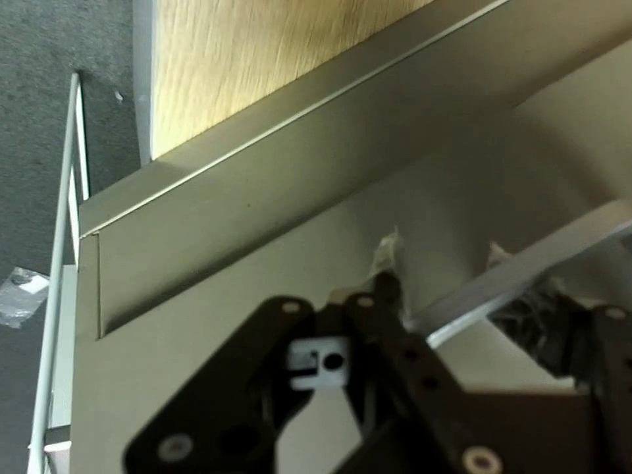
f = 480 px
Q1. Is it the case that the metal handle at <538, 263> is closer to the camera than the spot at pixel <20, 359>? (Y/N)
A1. Y.

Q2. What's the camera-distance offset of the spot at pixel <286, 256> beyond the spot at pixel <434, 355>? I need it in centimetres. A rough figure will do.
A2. ~14 cm.

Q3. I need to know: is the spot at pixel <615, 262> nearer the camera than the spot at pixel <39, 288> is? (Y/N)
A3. Y.

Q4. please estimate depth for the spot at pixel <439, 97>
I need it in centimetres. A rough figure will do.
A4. ~26 cm.

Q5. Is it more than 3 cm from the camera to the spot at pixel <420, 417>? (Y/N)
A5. Y.

